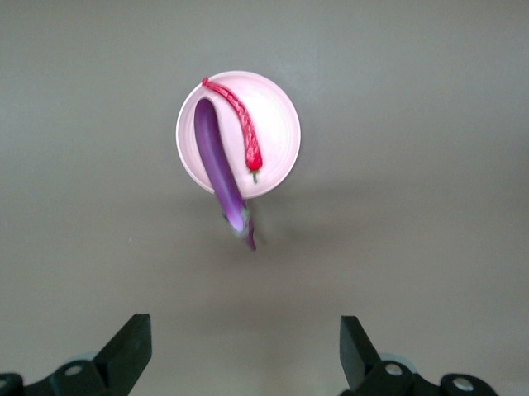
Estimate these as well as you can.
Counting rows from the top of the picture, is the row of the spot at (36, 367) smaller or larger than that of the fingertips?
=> Larger
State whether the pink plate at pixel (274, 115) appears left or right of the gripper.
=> Right
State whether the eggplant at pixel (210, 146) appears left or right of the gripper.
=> Left
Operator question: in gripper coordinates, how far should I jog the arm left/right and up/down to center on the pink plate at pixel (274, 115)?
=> Right: 2.2 cm, then up: 17.0 cm
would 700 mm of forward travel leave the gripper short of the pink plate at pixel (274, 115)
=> No
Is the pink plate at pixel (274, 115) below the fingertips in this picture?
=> No
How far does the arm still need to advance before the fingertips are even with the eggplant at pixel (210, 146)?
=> Approx. 32.6 cm
